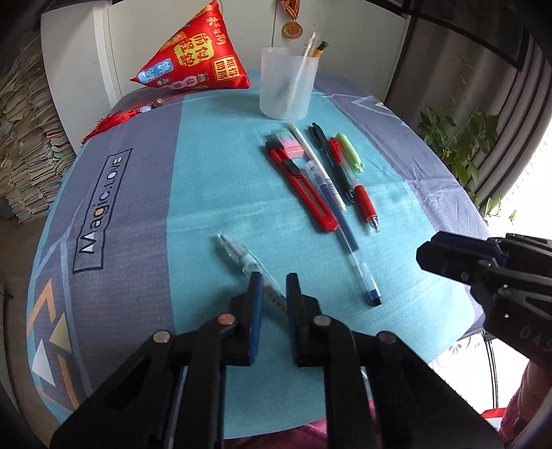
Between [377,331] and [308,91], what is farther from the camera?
[308,91]

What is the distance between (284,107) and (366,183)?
0.148 meters

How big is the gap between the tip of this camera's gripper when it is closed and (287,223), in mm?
52

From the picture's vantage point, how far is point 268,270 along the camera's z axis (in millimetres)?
143

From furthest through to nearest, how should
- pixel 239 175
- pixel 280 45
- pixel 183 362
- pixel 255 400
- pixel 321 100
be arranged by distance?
pixel 280 45
pixel 321 100
pixel 239 175
pixel 255 400
pixel 183 362

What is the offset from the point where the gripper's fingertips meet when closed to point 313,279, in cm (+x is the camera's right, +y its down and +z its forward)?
(2.6, 0.3, 1.2)

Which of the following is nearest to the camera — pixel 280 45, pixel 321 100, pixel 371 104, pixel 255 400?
pixel 255 400

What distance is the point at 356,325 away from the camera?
12.6 cm

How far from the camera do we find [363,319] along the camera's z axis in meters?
0.128

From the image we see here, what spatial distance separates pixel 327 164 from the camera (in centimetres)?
21.5

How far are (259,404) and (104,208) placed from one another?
210 mm

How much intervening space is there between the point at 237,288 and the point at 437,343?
0.169 metres

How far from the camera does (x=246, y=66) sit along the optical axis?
547mm

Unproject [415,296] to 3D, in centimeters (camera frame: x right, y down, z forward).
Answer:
(11.3, 5.8, 13.9)

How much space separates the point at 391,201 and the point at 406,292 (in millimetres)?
96

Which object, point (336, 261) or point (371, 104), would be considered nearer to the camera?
point (336, 261)

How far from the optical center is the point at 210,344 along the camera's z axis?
0.063 metres

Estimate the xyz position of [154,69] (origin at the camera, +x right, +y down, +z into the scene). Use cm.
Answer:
(-19.4, -24.6, 22.3)

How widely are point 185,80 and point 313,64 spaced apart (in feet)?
0.714

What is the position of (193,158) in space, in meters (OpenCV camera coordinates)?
(-0.088, -0.071, 0.203)

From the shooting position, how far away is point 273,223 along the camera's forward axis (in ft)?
0.543

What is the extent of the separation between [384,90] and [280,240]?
37.34 inches

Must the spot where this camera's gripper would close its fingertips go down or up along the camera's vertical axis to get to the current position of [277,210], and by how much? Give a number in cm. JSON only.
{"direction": "up", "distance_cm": 4.7}

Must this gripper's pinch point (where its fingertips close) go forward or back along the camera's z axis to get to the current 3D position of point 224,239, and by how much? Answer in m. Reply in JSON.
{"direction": "forward", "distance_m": 0.022}

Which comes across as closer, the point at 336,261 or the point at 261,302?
the point at 261,302

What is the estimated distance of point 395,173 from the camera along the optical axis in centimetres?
22.3

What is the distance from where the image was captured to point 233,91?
12.45 inches
